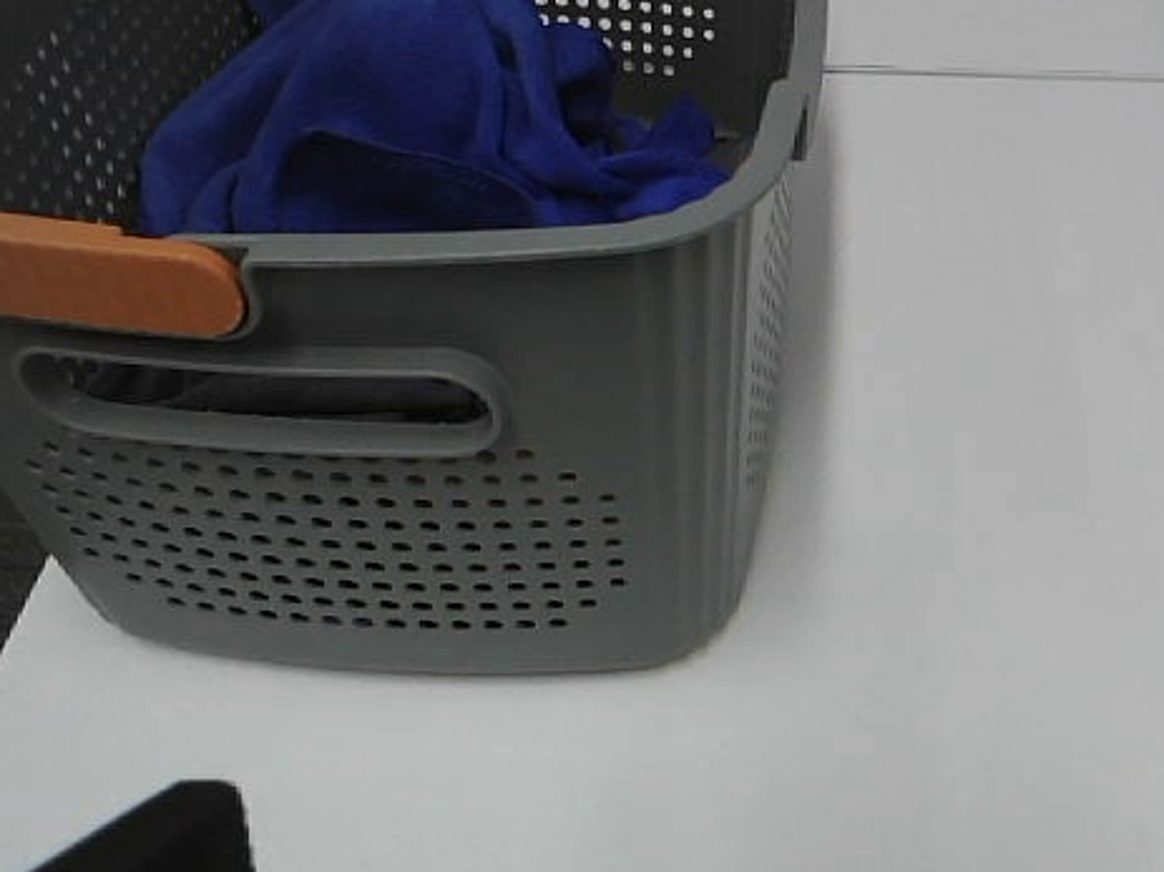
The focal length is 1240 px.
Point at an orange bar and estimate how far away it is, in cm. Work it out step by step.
Position in the image: (89, 272)
Edges: (89, 328), (102, 223)
Apparent size = √((102 − 89)² + (328 − 223)²) = 106 px
Actual size ≈ 2.5 cm
Distance from the camera = focal length × actual size ÷ apparent size = 1240 × 2.5 ÷ 106 = 29.2 cm
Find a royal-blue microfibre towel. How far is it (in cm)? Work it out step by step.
Position in the image: (403, 116)
Edges: (168, 113), (694, 108)
Apparent size = √((694 − 168)² + (113 − 108)²) = 526 px
Actual size ≈ 22.1 cm
Distance from the camera = focal length × actual size ÷ apparent size = 1240 × 22.1 ÷ 526 = 52.1 cm
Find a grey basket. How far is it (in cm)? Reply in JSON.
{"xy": [453, 518], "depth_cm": 35.3}
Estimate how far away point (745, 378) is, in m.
0.349
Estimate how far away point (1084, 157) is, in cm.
63.6
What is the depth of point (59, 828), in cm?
39.0
